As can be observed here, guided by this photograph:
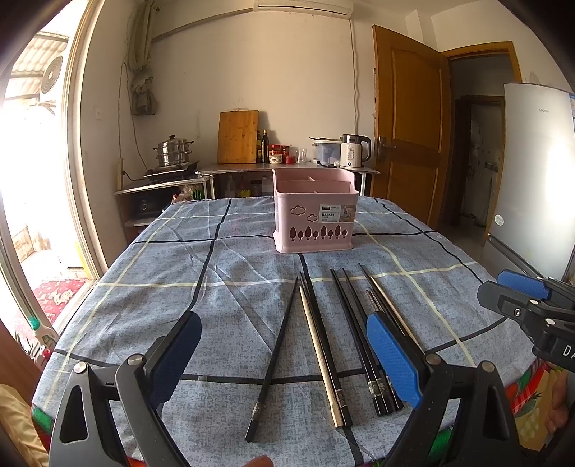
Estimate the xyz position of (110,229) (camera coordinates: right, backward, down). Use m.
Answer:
(-1.204, -1.173, -0.154)

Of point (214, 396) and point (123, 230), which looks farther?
point (123, 230)

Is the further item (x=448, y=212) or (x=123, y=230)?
(x=448, y=212)

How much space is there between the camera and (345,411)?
14.9 cm

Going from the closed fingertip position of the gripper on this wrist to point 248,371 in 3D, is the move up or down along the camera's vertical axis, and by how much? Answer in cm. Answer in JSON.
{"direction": "down", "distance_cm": 8.1}

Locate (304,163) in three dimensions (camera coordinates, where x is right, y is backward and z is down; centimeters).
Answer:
(15.0, -160.7, -68.2)

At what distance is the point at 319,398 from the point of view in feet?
0.542

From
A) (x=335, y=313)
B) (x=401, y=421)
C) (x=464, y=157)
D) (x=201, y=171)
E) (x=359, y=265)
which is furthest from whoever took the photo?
(x=464, y=157)

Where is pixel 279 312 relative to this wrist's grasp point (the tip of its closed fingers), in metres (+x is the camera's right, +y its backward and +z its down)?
(-0.007, -0.135, 0.040)

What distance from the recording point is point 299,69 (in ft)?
4.388

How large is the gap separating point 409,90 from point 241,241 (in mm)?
1733

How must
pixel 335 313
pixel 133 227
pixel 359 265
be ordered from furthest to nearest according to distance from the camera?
pixel 133 227 > pixel 359 265 > pixel 335 313

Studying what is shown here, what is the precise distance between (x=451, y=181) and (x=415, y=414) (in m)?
3.356

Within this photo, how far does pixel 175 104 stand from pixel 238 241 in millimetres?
1714

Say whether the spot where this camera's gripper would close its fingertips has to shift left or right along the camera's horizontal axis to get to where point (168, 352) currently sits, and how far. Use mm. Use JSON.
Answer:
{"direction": "left", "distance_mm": 48}

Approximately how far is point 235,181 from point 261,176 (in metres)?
0.202

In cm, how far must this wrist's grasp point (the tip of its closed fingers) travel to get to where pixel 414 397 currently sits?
9.1

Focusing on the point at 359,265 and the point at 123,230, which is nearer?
the point at 359,265

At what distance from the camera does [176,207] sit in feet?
2.142

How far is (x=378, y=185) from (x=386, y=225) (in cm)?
117.0

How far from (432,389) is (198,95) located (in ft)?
6.549

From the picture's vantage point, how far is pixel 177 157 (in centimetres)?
130.5

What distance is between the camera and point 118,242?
1.265 meters

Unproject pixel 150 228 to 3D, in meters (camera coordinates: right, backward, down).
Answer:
(-0.354, -0.501, -0.060)

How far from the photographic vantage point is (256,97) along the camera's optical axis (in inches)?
56.41

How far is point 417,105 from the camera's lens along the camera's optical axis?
1.194 meters

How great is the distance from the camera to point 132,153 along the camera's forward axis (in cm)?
129.3
